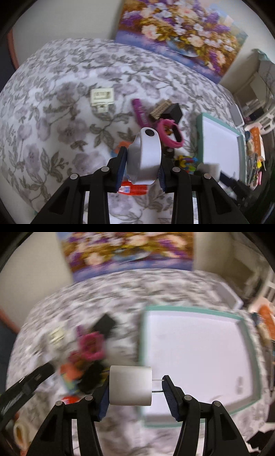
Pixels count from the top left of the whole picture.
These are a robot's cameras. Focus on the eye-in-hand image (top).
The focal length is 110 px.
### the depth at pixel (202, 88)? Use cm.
37.9 cm.

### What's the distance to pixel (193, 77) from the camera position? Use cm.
39.3 cm.

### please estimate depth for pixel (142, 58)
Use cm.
36.1 cm.

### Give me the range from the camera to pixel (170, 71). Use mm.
360 mm.

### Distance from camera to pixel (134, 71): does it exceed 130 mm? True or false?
True.

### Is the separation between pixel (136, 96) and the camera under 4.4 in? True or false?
False.

